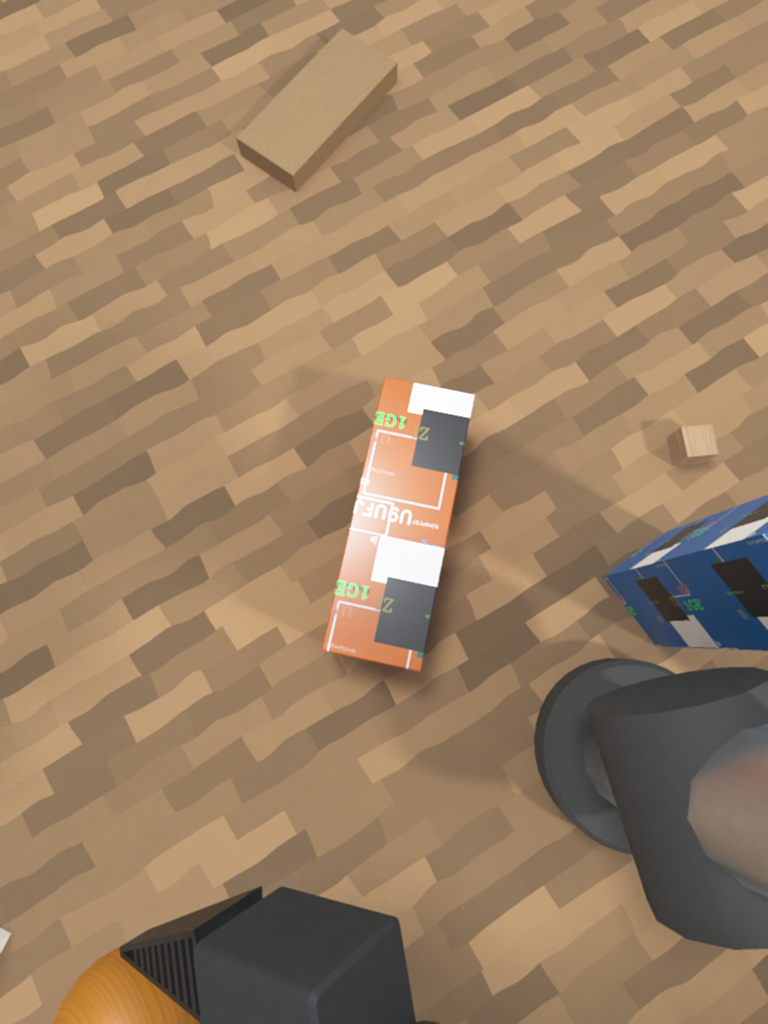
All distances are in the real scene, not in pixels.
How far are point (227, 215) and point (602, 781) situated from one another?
58.2cm

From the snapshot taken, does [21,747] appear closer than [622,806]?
No

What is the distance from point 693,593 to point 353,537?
0.745ft

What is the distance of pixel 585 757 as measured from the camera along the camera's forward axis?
1.379ft

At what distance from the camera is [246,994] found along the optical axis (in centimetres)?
16.8

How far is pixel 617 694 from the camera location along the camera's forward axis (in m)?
0.372

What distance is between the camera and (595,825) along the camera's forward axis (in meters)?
0.413

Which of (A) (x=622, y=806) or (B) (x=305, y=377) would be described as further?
(B) (x=305, y=377)

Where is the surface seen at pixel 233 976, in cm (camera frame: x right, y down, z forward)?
(-4.5, 13.9, 17.2)

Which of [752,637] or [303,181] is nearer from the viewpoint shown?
[752,637]

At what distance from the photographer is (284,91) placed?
56.1cm

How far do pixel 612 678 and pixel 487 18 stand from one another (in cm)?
67.2

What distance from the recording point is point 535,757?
1.478ft

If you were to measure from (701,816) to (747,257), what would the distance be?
510 mm

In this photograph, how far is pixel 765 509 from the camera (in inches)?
12.79

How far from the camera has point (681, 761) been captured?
29.4 centimetres

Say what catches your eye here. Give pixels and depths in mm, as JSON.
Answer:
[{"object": "cube", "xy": [692, 445], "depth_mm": 481}]

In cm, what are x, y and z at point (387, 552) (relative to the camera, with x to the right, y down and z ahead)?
(0.2, 2.9, 40.9)
